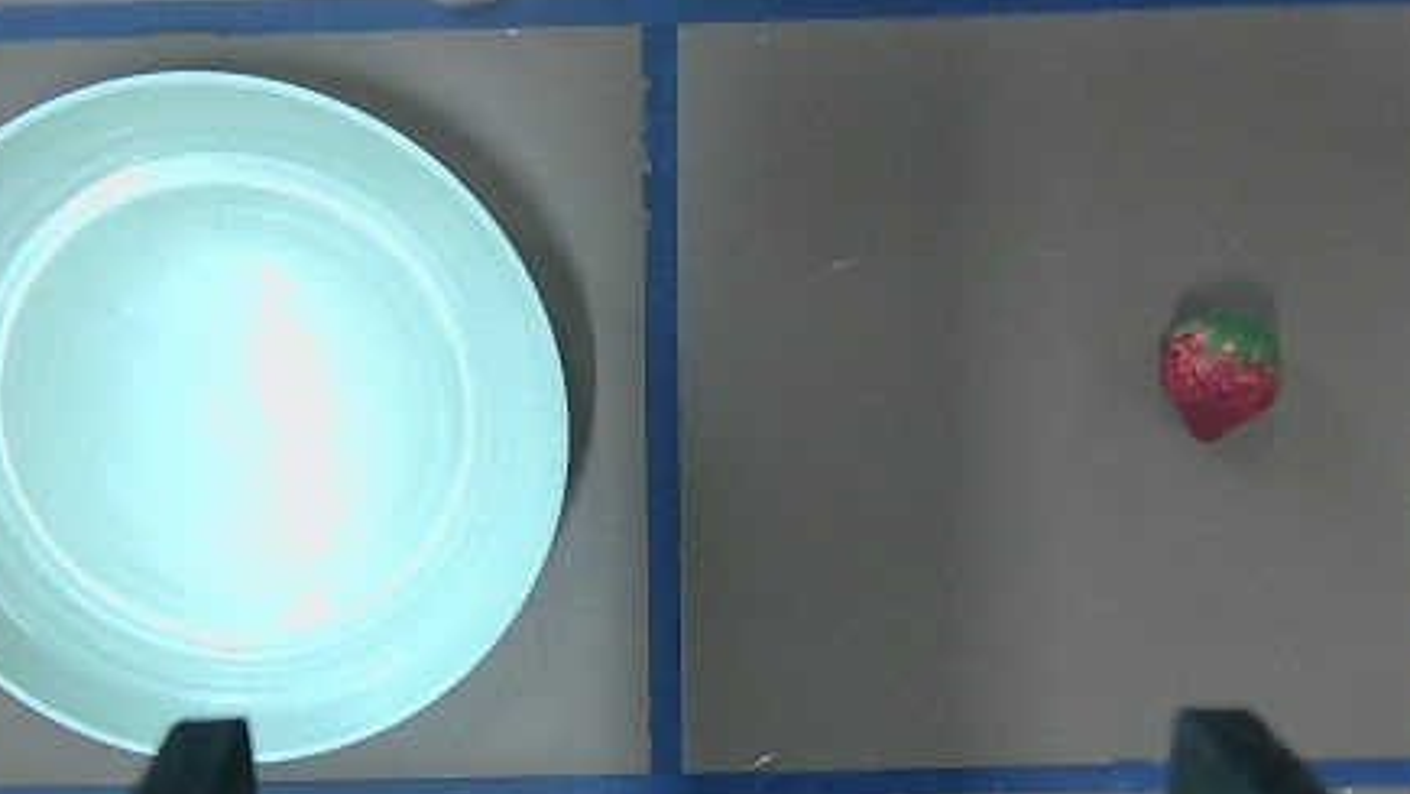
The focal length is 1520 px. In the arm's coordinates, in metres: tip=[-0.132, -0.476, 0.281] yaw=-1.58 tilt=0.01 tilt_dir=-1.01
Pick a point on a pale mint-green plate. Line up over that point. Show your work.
Pale mint-green plate: at (209, 393)
Going straight down, the gripper lands at: (657, 316)
Error right in the picture ≈ -0.129 m
Error up in the picture ≈ -0.020 m
Picture right, in the arm's axes = (cos(yaw), sin(yaw)) = (cos(-1.58), sin(-1.58)) = (-0.009, -1.000)
Picture up, in the arm's axes = (-sin(yaw), cos(yaw)) = (1.000, -0.009)
Move = error right × picture right + error up × picture up = -0.129 × (-0.009, -1.000) + (-0.020) × (1.000, -0.009) = (-0.019, 0.129) m
New position = tip + move = (-0.132, -0.476) + (-0.019, 0.129) = (-0.151, -0.347) m
Distance to move = √((-0.019)² + 0.129²) = 0.130 m
Lined up before the move (within 0.02 m)? 0.130 ≥ 0.02, so no
